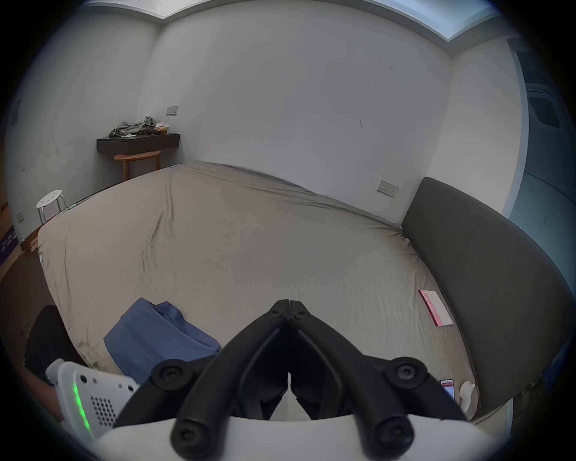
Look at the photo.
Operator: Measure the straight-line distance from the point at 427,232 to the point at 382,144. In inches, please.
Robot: 28.5
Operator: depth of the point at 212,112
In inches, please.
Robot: 47.0
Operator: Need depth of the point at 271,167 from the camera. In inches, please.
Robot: 53.0
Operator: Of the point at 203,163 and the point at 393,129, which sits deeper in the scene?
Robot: point at 203,163
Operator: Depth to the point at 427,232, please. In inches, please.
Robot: 35.1
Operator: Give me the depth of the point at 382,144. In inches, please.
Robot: 42.2
